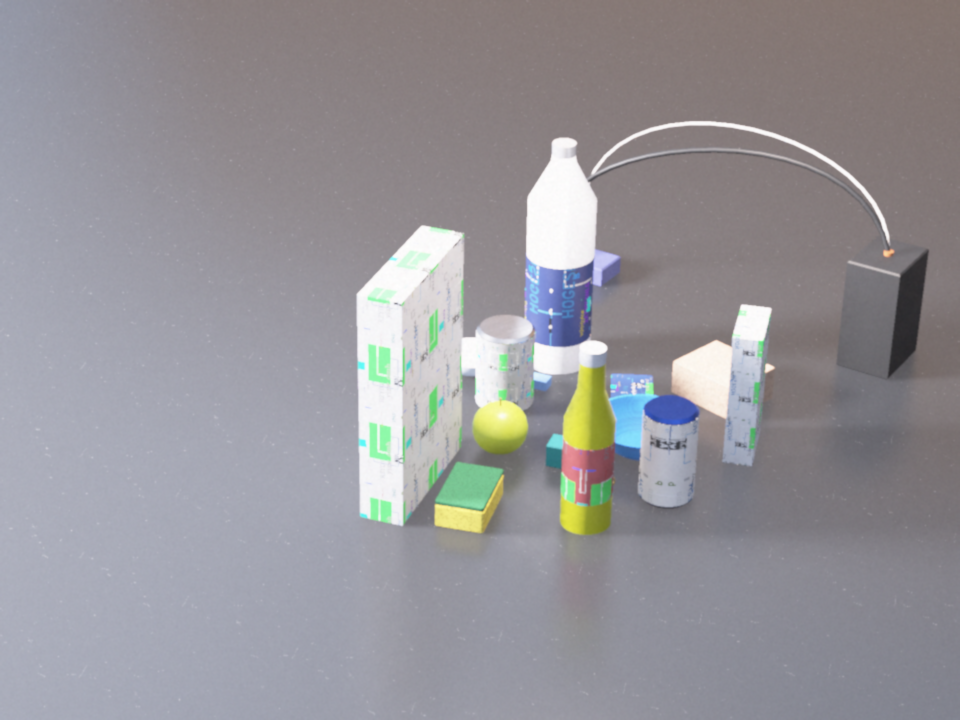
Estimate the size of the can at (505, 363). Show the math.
True size ≈ 10.8 cm
Opposite edges: (505, 315), (505, 400)
Apparent size = 400 - 315 = 85 px
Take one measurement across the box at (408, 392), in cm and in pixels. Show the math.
True size ≈ 32.7 cm
Opposite edges: (407, 518), (410, 238)
Apparent size = sqrt((410 - 407)^2 + (518 - 238)^2) = 280 px
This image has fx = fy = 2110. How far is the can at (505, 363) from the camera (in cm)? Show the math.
Depth = focal length * true size / apparent size = 2110 * 10.8 / 85 = 268.1 cm
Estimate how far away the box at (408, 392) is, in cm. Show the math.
Depth = focal length * true size / apparent size = 2110 * 32.7 / 280 = 246.4 cm
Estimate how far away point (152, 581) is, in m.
2.35
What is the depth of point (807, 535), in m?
2.45
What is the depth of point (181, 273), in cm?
302.5
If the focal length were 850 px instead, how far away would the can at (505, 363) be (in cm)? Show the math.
Depth = focal length * true size / apparent size = 850 * 10.8 / 85 = 108.0 cm
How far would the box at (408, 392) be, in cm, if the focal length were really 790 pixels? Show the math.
Depth = focal length * true size / apparent size = 790 * 32.7 / 280 = 92.3 cm
